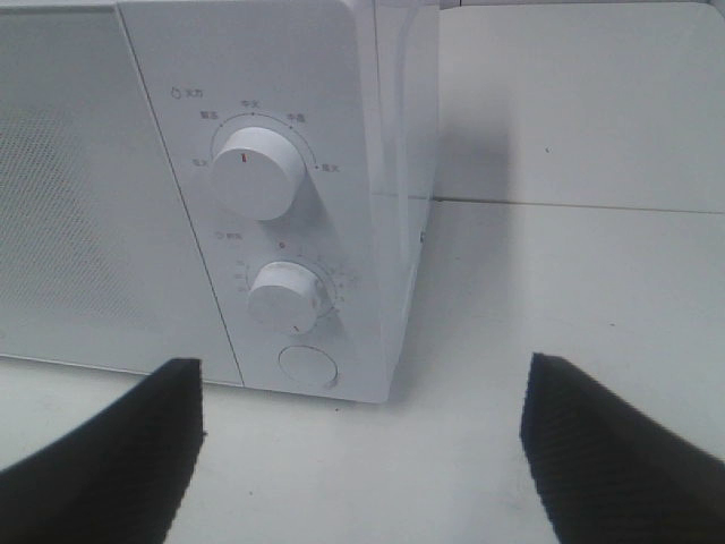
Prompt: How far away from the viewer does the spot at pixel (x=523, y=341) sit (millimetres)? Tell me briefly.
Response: About 397 millimetres.

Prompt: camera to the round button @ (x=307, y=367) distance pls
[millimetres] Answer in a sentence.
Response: Its depth is about 334 millimetres.

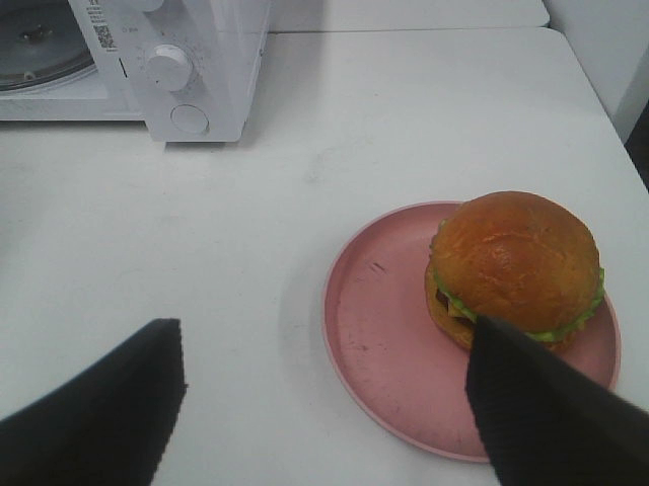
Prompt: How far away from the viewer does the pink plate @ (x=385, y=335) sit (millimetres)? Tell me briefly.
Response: About 381 millimetres.

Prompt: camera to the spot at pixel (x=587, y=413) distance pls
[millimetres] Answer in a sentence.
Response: Its depth is about 77 millimetres.

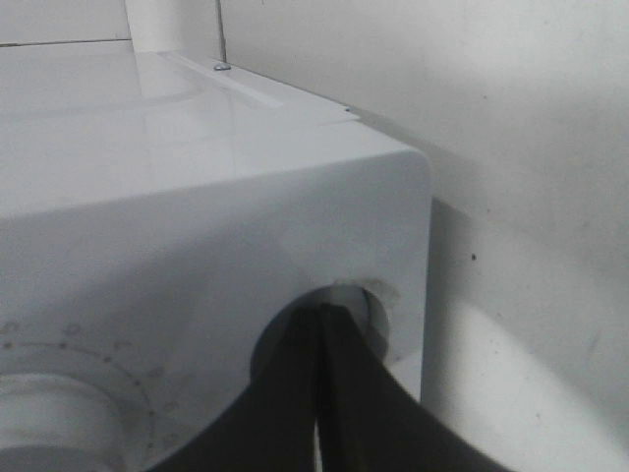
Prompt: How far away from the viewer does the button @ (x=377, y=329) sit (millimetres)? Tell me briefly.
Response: About 115 millimetres.

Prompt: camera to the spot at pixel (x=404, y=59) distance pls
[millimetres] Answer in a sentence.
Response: Its depth is about 145 millimetres.

